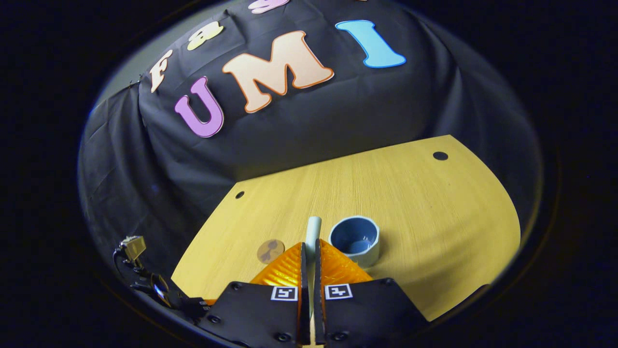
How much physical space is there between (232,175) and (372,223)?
2.180 feet

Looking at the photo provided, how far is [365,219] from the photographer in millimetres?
221

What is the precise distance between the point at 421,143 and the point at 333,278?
0.607 meters

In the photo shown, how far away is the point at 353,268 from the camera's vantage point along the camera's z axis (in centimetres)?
8.7

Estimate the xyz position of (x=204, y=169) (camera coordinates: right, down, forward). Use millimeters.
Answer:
(-515, -44, 630)

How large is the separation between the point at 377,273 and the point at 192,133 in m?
0.821

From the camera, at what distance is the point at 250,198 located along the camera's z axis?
0.608m

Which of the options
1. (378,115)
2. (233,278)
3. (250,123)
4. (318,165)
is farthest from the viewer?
(318,165)

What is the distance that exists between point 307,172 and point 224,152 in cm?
38.2

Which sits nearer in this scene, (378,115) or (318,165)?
(378,115)

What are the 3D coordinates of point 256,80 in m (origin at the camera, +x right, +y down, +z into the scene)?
(-0.191, -0.392, 0.423)

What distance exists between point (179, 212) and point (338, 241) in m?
1.011

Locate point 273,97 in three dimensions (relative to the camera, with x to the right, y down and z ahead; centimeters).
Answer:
(-12.6, -31.8, 46.6)

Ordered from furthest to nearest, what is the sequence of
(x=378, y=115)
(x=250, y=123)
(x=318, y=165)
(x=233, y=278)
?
(x=318, y=165) → (x=250, y=123) → (x=378, y=115) → (x=233, y=278)

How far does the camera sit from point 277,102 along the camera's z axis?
0.478 metres

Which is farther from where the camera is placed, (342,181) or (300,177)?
(300,177)

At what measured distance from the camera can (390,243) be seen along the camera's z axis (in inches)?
9.77

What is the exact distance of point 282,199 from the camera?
52.1 cm

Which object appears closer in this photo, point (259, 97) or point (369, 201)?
point (369, 201)

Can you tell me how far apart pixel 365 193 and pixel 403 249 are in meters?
0.202

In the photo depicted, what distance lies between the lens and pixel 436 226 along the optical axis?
0.220 meters

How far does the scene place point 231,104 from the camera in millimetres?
478

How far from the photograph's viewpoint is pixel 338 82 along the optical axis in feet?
1.327
